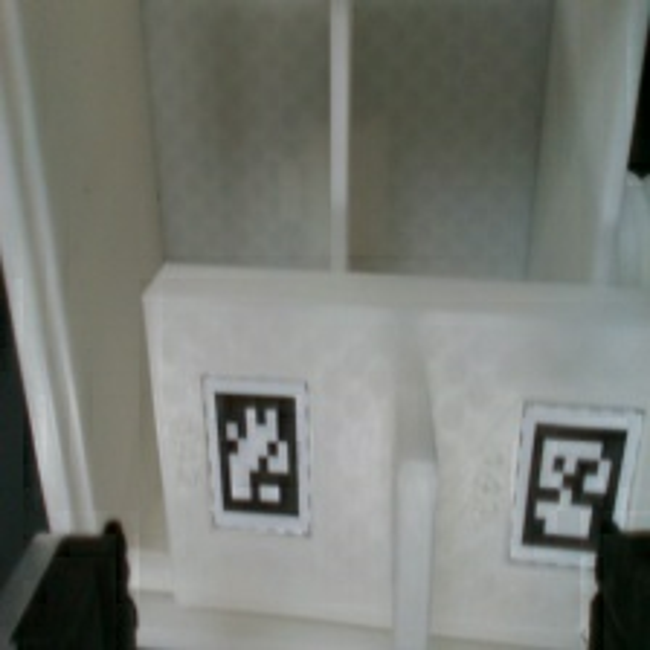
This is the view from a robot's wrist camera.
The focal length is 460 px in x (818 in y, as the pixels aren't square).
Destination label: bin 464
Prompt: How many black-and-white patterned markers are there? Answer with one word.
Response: Two

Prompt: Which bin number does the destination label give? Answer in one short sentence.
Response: The label gives bin 464.

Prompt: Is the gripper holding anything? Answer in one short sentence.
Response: No, there is nothing between the gripper's fingers that it appears to be holding.

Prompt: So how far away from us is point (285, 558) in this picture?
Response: 123 millimeters

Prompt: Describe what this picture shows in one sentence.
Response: A whitish structure with open, divided compartments at the back and a front face bearing square-patterned black-and-white markers is seen between two dark gripper fingers.

